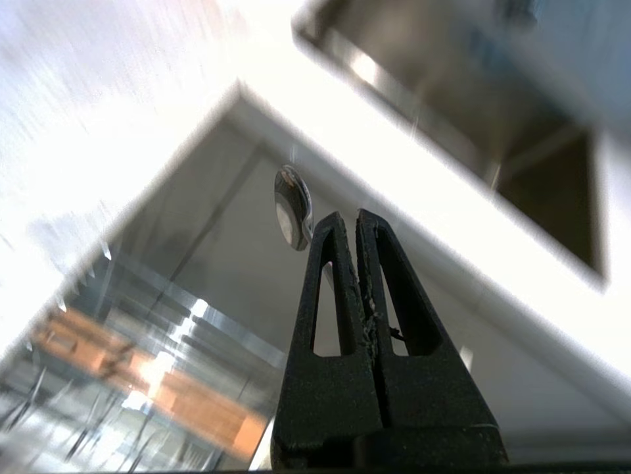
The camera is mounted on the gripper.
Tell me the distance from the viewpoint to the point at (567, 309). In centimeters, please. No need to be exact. 50 centimeters.
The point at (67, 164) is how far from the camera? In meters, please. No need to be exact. 0.29 meters.
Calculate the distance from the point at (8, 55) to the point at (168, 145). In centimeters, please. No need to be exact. 12 centimeters.
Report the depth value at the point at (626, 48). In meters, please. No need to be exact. 0.77 meters.
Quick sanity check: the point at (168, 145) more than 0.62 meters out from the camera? No.
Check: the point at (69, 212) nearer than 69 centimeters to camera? Yes.
